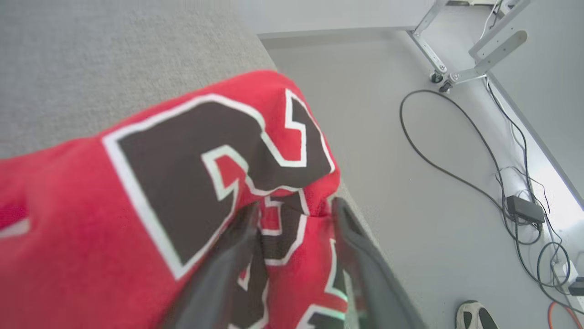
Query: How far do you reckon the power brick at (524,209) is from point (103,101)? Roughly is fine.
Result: approx. 103 cm
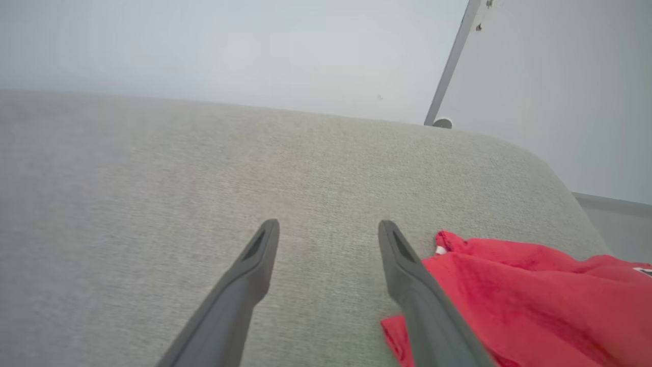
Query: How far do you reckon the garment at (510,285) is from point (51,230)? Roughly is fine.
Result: approx. 32 cm
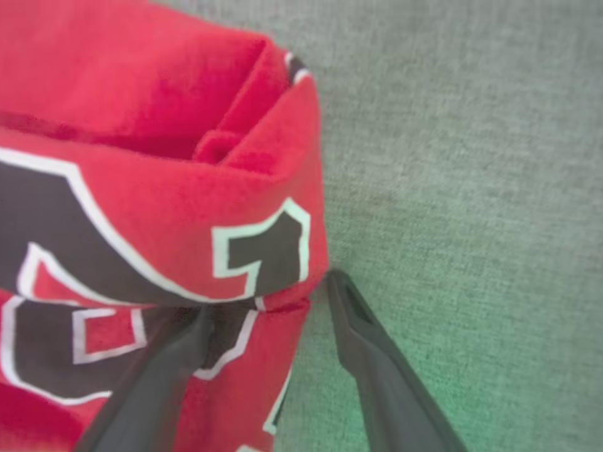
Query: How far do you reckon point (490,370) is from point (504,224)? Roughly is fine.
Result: approx. 4 cm
